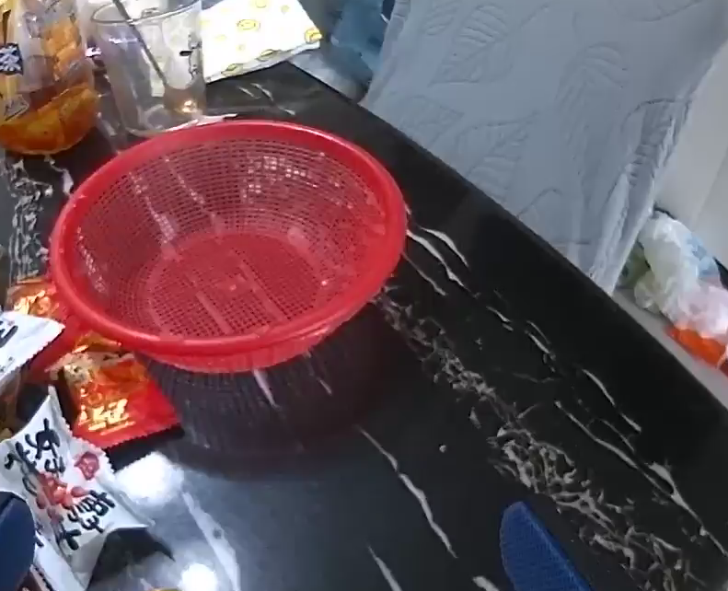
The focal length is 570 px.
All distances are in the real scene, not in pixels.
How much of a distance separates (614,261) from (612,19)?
25.6 centimetres

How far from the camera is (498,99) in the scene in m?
0.615

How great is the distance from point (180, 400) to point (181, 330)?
0.144ft

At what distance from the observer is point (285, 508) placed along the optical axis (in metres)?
0.228

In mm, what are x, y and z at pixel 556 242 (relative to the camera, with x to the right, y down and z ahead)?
(210, -58, 591)

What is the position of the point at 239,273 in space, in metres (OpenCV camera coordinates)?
(-0.071, -0.013, 0.322)

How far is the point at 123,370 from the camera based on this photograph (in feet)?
0.807

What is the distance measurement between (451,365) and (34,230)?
0.954ft

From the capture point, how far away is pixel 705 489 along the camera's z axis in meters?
0.244

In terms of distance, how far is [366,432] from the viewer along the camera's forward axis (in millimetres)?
258

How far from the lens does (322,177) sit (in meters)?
0.335

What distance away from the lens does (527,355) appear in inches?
11.71

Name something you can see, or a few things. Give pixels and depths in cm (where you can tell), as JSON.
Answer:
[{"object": "table", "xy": [465, 440], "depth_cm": 25.9}, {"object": "empty red mesh basket", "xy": [230, 247]}, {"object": "blue-covered chair", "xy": [548, 53], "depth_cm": 56.4}]

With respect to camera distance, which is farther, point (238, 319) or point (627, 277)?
point (627, 277)

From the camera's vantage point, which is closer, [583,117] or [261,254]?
[261,254]

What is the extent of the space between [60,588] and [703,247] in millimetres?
1719

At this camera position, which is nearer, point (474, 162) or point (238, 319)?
point (238, 319)

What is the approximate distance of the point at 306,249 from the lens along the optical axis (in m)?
0.339
